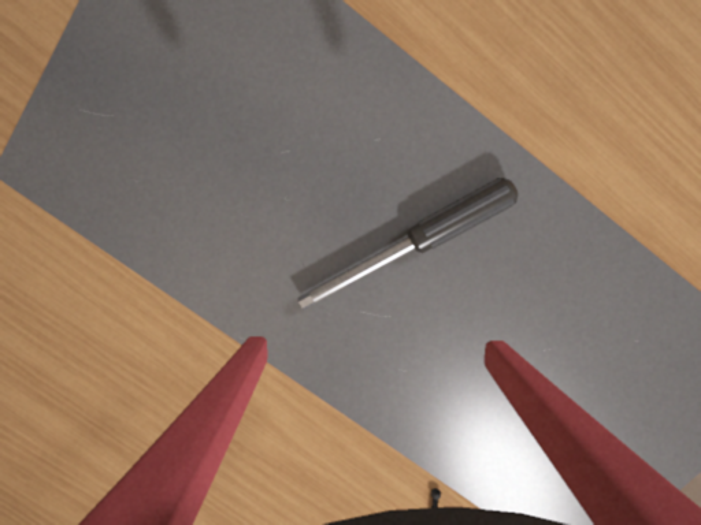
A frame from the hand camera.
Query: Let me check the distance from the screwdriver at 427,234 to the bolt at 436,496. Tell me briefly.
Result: 20.6 centimetres
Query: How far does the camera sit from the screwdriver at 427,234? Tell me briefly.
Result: About 24.7 centimetres from the camera.
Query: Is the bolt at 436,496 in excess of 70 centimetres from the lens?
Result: Nope.
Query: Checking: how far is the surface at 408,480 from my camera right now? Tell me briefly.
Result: Approximately 31.1 centimetres.
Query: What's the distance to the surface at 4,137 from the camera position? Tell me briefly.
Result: Roughly 26.4 centimetres.
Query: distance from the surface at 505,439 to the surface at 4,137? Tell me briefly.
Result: Roughly 41.0 centimetres.
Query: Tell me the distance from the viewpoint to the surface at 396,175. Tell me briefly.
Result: Close to 25.9 centimetres.
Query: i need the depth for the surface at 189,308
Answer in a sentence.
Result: That's 28.5 centimetres.
